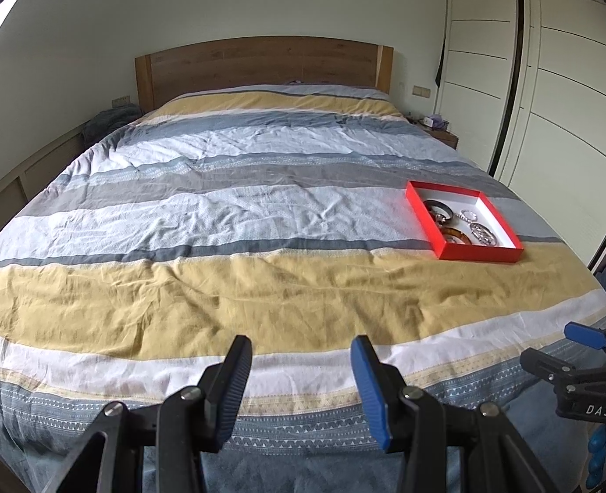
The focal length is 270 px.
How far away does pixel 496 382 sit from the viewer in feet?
0.737

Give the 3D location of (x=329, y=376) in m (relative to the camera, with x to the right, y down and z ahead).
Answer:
(0.028, 0.130, 0.248)

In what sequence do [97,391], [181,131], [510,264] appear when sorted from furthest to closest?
1. [181,131]
2. [510,264]
3. [97,391]

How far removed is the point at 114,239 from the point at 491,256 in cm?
68.7

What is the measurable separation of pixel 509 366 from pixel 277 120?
1.155 m

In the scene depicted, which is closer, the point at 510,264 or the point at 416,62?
the point at 510,264

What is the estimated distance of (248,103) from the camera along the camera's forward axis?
133.0 cm

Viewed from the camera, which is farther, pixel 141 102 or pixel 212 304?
pixel 141 102

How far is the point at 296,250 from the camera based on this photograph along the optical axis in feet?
1.316

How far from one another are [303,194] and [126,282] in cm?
36.3

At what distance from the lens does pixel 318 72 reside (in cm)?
162.9

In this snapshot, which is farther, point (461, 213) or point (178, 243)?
point (461, 213)

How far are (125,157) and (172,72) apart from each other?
46.36 inches

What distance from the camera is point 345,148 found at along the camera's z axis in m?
0.810

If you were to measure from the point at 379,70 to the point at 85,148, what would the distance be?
2190 millimetres

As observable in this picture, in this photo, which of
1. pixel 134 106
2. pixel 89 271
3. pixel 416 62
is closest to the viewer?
pixel 89 271

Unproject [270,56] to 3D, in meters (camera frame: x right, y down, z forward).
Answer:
(-0.221, -1.324, 1.524)

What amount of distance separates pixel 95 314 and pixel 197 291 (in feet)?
0.517

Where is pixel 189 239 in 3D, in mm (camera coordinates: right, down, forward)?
(-184, -13, 410)

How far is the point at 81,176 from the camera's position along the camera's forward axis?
660 millimetres

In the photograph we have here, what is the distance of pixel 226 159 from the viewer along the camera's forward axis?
2.304 feet

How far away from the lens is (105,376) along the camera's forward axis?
0.215 metres

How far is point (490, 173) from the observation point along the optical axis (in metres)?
1.444
